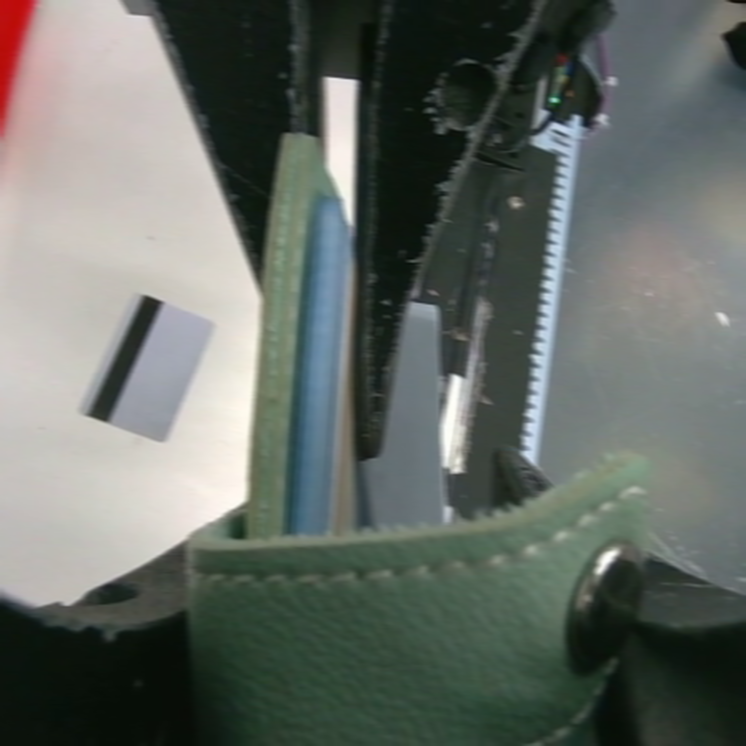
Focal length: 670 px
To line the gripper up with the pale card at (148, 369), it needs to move 16.7 centimetres to the left.
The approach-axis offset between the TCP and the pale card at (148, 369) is 19.3 centimetres.
